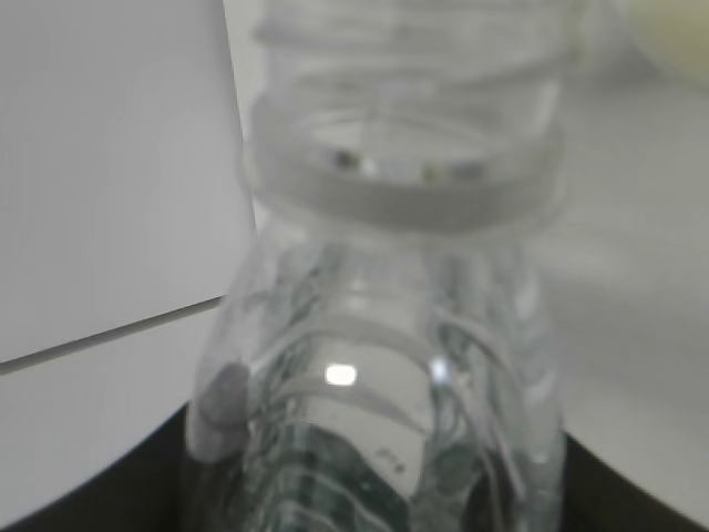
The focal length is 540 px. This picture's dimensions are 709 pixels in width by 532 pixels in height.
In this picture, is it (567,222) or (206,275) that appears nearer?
(567,222)

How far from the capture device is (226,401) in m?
0.099

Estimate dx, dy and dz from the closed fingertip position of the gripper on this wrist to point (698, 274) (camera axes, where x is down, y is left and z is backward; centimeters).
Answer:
(-2.2, -11.8, -7.3)

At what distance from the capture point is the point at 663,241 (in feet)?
0.655

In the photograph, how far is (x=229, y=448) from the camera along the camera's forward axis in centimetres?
10.1

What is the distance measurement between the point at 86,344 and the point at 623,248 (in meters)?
0.328

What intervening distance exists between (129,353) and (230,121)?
18.5cm

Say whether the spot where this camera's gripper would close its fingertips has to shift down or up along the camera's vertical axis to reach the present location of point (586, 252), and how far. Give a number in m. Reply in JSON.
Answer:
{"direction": "up", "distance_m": 0.030}

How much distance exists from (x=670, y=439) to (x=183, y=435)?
0.664 ft

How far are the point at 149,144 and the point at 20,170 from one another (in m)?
0.079

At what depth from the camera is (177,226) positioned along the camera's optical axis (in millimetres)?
397

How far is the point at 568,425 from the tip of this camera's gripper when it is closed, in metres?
0.168

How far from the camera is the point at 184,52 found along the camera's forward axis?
0.389 meters

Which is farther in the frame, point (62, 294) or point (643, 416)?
point (62, 294)

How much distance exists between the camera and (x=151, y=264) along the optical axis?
387mm

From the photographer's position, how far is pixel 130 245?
0.375m

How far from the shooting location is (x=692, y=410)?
206mm

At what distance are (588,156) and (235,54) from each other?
0.273m

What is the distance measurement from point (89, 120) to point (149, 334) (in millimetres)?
150

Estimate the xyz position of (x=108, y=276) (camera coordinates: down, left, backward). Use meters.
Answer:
(0.019, 0.166, -0.369)

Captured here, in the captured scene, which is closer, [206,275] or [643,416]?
[643,416]

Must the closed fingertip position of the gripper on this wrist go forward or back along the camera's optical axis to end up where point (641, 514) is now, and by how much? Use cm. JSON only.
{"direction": "back", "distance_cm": 5.1}

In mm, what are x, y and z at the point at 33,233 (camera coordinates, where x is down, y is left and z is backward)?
(-9, 197, -338)

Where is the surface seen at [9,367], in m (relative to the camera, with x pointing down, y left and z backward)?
(0.074, 0.213, -0.339)

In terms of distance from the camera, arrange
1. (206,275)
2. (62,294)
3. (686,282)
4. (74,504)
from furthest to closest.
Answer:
(206,275) → (62,294) → (686,282) → (74,504)

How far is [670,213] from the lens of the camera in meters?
0.196

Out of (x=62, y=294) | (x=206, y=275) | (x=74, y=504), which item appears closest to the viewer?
(x=74, y=504)
